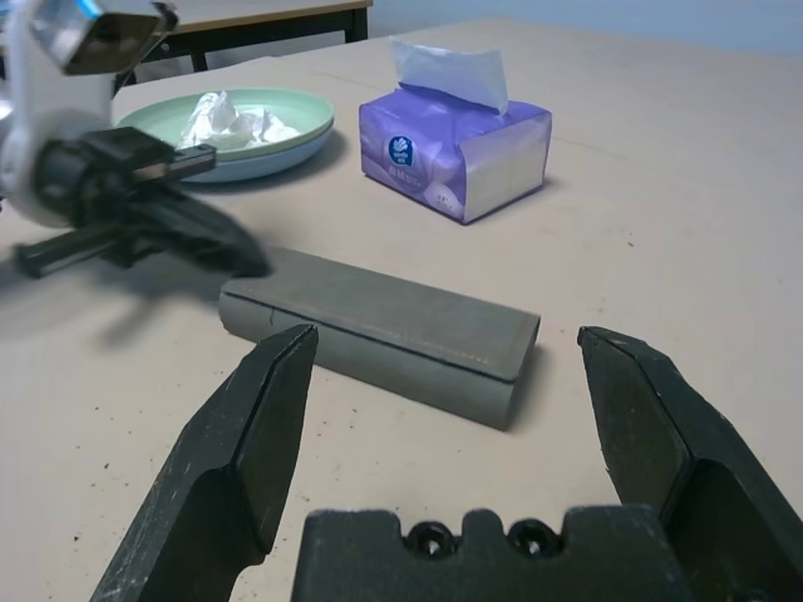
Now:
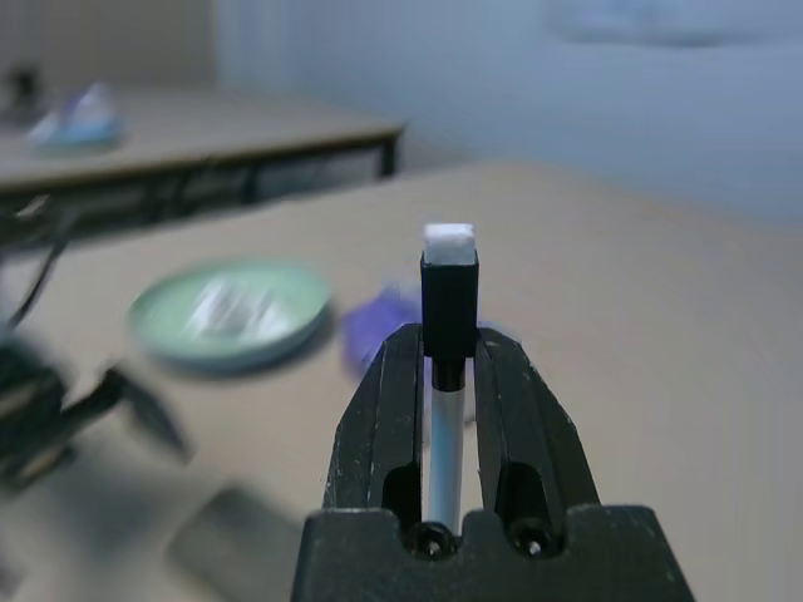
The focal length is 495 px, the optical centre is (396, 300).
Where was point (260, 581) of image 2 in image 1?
[331, 313]
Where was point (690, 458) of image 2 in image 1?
[735, 221]
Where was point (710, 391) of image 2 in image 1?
[742, 174]
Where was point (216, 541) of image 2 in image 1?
[272, 288]
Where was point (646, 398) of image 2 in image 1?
[681, 181]
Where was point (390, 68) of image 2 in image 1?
out of view
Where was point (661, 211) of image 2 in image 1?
[659, 50]
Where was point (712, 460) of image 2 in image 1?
[757, 221]
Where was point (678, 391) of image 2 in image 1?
[710, 176]
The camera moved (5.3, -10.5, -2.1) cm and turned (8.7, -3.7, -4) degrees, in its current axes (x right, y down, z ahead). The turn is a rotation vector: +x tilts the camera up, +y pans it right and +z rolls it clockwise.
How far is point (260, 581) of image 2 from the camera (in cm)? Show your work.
In image 1: (331, 313)
Lens distortion: small
Without the rotation = (331, 313) rotated by (-8.7, 3.7, 4) degrees = (359, 385)
Parallax in y = 385 - 581 = -196 px
Pixels from centre = 385 - 300 = 85 px
Depth = (focal length · move down - pixels from centre · move ahead) / parallax = (495 · (-10.5) - 85 · (-2.1)) / (-196) = (-5197.5 - (-178.5)) / (-196) = -5019 / (-196) = 25.6 cm
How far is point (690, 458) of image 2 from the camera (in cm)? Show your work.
In image 1: (735, 221)
Lens distortion: small
Without the rotation = (735, 221) rotated by (-8.7, 3.7, 4) degrees = (783, 321)
Parallax in y = 321 - 458 = -137 px
Pixels from centre = 321 - 300 = 21 px
Depth = (focal length · move down - pixels from centre · move ahead) / parallax = (495 · (-10.5) - 21 · (-2.1)) / (-137) = (-5197.5 - (-44.1)) / (-137) = -5153.4 / (-137) = 37.6 cm
